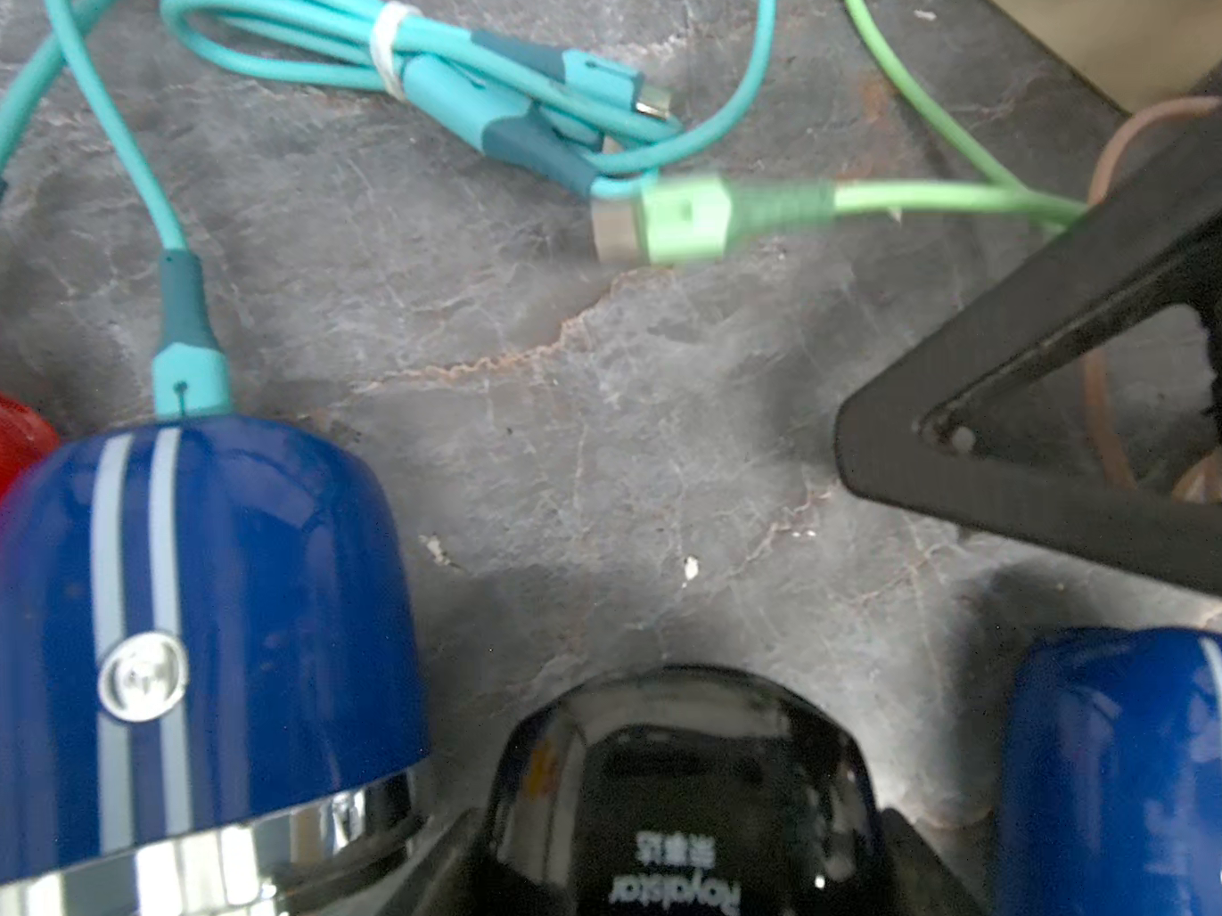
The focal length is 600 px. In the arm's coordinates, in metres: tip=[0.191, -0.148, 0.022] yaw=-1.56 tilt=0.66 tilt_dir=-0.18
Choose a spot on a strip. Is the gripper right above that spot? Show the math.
Strip: pixel (112, 459)
Going straight down, the gripper lands at: (680, 828)
Error right in the image ≈ -0.082 m
Error up in the image ≈ 0.052 m
Image right, in the arm's axes = (cos(yaw), sin(yaw)) = (cos(-1.56), sin(-1.56)) = (0.011, -1.000)
Image up, in the arm's axes = (-sin(yaw), cos(yaw)) = (1.000, 0.011)
Move = error right × image right + error up × image up = -0.082 × (0.011, -1.000) + 0.052 × (1.000, 0.011) = (0.051, 0.083) m
Target = tip + move = (0.191, -0.148) + (0.051, 0.083) = (0.242, -0.065) m
Length of the move = √(0.051² + 0.083²) = 0.097 m
Lined up (within 0.02 m)? 0.097 ≥ 0.02, so no
